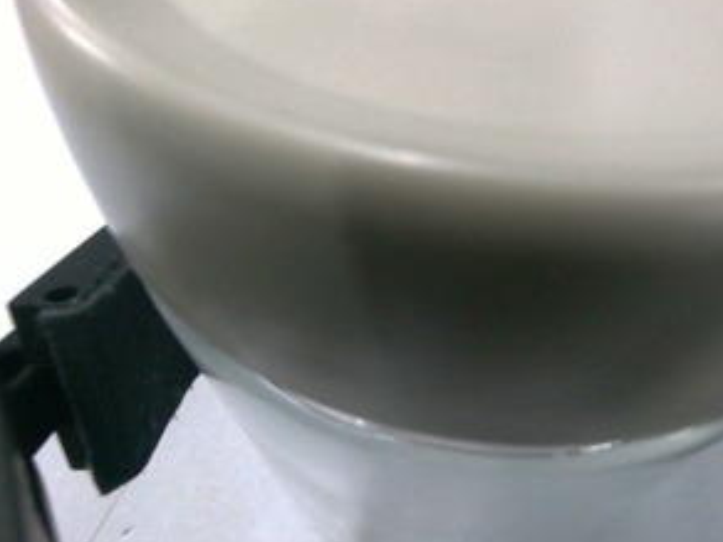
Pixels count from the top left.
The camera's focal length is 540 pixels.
- What's the camera's distance to the surface at (1, 204) (centimeters)? Answer in a sentence.
- The surface at (1, 204) appears at a camera distance of 25.4 cm.
- The surface at (77, 513) — depth (centimeters)? Answer in a sentence.
- The distance between the lens and the surface at (77, 513) is 18.0 cm.
- Not the pixel distance, the real one: how far is the surface at (77, 513) from the surface at (75, 533) (centimeters)? Answer in a sentence.
- The real-world distance between the surface at (77, 513) and the surface at (75, 533) is approximately 0.6 cm.
- Of the surface at (682, 498) and the surface at (80, 322), which is a longer way from the camera? Answer in a sentence.
- As for the surface at (682, 498) and the surface at (80, 322), the farther away is the surface at (682, 498).
- Distance of the surface at (6, 21) from the lens (centimeters)? Answer in a sentence.
- In camera coordinates, the surface at (6, 21) has a depth of 33.4 cm.
- Which of the surface at (75, 533) and the surface at (21, 129) is at the front, depth-wise? Answer in a sentence.
- Of the two, the surface at (75, 533) and the surface at (21, 129), the one nearest the camera is the surface at (75, 533).
- Using depth, how far is the surface at (6, 21) from the surface at (80, 322) (centimeters)? Answer in a sentence.
- As the crow flies, the surface at (6, 21) to the surface at (80, 322) is 34.6 cm.
